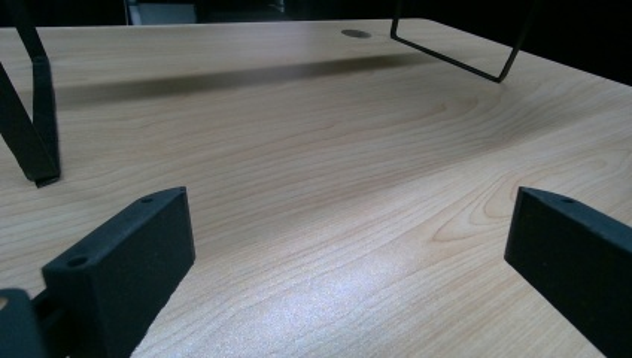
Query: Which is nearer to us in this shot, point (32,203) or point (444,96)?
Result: Between point (32,203) and point (444,96), the one more in the foreground is point (32,203).
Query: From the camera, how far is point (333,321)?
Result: Relative to the camera, point (333,321) sits at a depth of 10.0 cm.
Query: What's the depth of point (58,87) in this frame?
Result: Point (58,87) has a depth from the camera of 21.5 cm.
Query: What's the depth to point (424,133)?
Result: Relative to the camera, point (424,133) sits at a depth of 21.5 cm.
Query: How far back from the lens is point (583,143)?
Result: From the look of it, point (583,143) is 23.1 cm from the camera.
